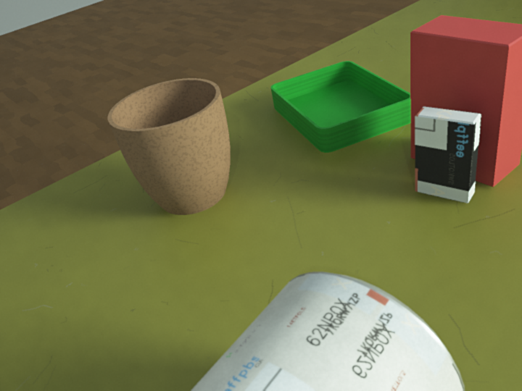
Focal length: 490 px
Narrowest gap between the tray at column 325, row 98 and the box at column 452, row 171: 6.9 centimetres
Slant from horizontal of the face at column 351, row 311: 6°
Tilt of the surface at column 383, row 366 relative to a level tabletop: 33°
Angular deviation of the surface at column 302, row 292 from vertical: 66°
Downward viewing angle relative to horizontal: 35°
